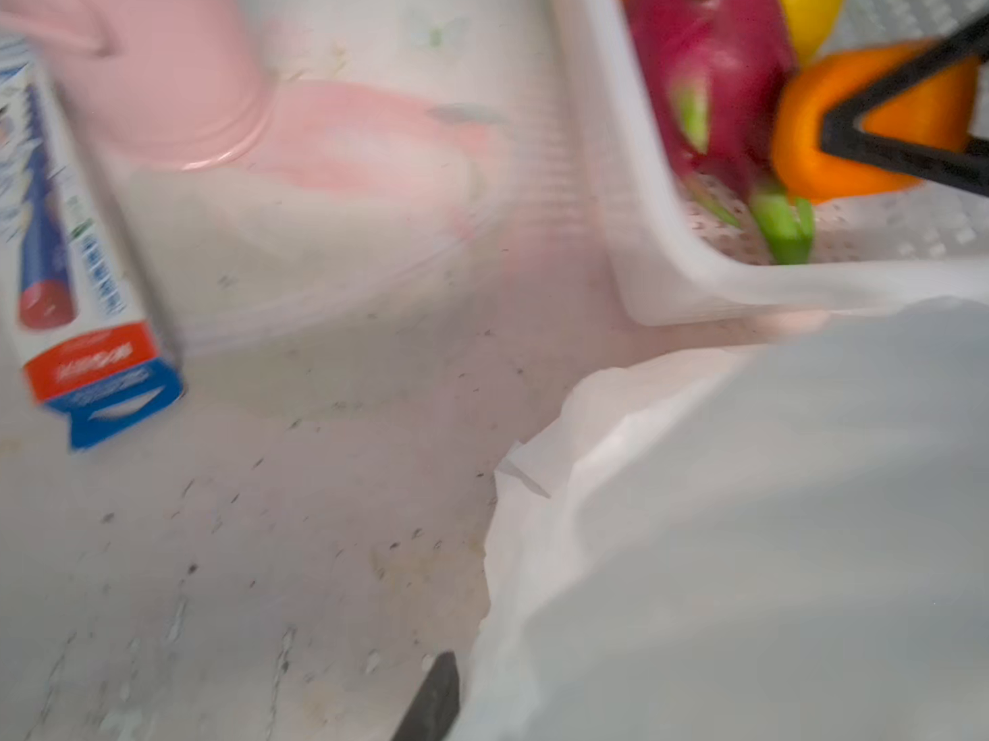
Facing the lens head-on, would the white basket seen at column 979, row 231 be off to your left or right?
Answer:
Left
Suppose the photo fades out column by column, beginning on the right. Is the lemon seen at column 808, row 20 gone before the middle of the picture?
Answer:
Yes
